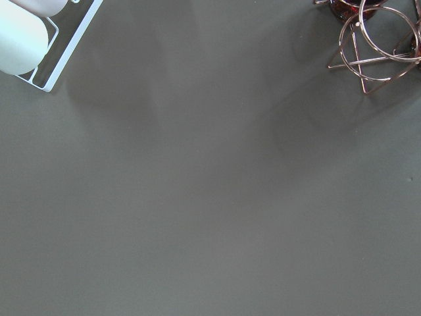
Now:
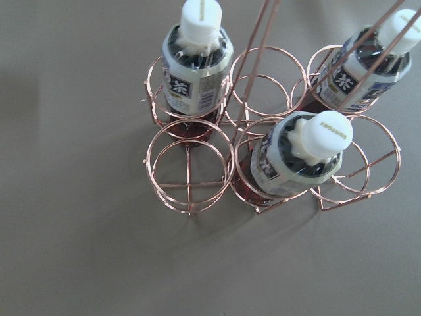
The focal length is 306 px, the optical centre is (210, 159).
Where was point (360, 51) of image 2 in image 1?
out of view
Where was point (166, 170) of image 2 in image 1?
[332, 51]
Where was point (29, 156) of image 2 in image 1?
[197, 56]
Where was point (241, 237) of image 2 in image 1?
[420, 109]
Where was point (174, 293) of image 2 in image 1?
[360, 166]
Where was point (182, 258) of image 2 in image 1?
[362, 134]
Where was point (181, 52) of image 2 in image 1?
out of view
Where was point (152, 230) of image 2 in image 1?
[328, 111]
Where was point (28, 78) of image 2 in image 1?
out of view
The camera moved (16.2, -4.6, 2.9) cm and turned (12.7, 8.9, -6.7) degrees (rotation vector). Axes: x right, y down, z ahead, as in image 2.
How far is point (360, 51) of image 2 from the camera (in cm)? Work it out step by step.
In image 1: out of view, so can't triangulate
Estimated depth ≈ 27.4 cm
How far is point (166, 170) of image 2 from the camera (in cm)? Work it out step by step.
In image 1: (332, 51)
Lens distortion: small
With the camera's turn undone = (332, 51) rotated by (-12.7, -8.9, 6.7) degrees = (282, 137)
Parallax in x = 282 - 166 = 116 px
Pixels from centre = 282 - 210 = 72 px
Depth = (focal length · move right - pixels from centre · move ahead) / parallax = (306 · 16.2 - 72 · 2.9) / 116 = (4957.2 - 208.8) / 116 = 4748.4 / 116 = 40.9 cm
